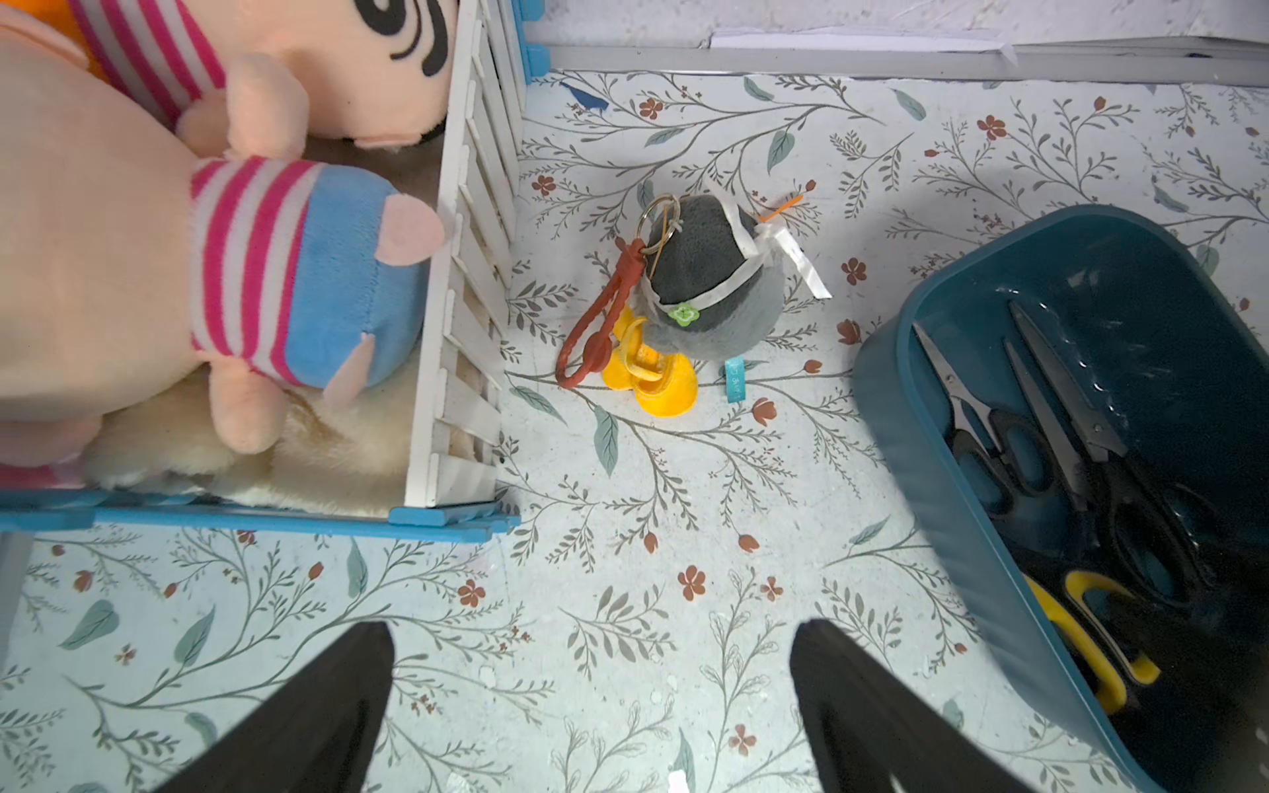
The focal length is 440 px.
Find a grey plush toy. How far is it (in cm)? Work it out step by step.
Location: (702, 257)
Endpoints: (659, 260), (777, 319)
Size in the image = sqrt((777 - 659)**2 + (319 - 260)**2) = 132 px
True size ~ 6.6 cm
Distance from the camera = focal length * true size / size in the image = 440 * 6.6 / 132 = 22.0 cm
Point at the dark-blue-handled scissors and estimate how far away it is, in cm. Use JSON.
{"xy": [993, 455], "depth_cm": 25.4}
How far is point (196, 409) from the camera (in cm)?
18.2
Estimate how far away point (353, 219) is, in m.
0.165
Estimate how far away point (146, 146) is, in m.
0.145
